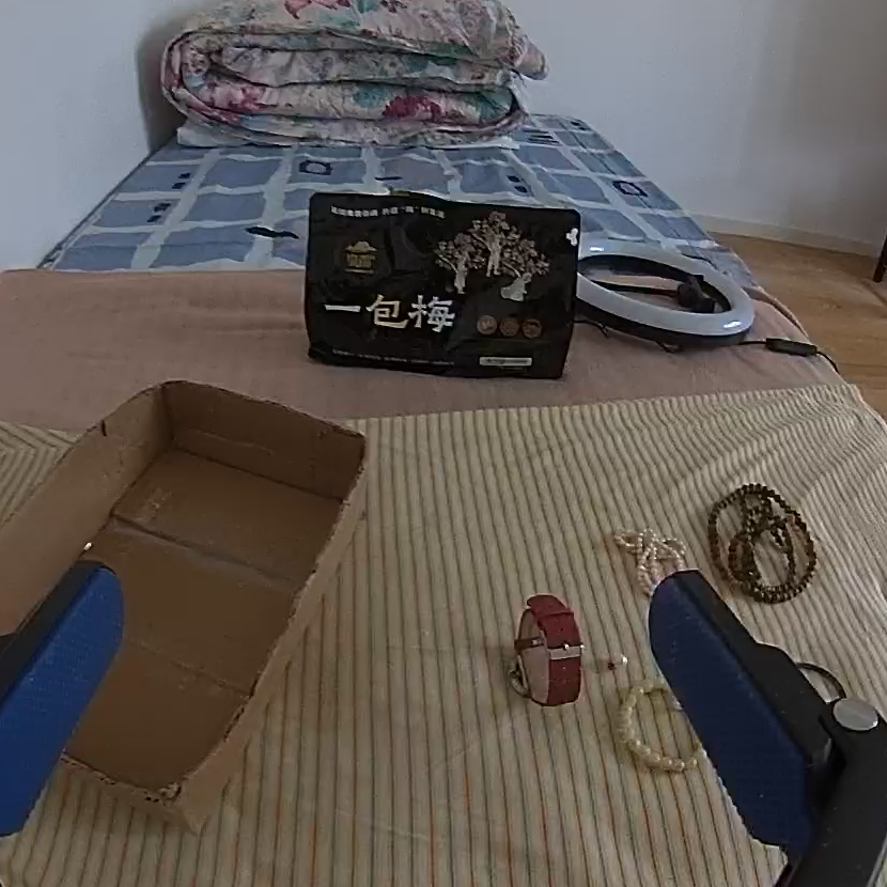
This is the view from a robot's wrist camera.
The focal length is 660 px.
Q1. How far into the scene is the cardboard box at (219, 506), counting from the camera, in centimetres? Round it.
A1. 43

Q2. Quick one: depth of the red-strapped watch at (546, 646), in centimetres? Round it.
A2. 30

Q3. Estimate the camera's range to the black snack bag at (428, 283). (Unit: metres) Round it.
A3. 0.56

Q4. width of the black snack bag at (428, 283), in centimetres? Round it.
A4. 15

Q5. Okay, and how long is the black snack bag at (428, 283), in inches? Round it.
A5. 9

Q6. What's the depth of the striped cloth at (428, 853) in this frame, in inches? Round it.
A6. 10

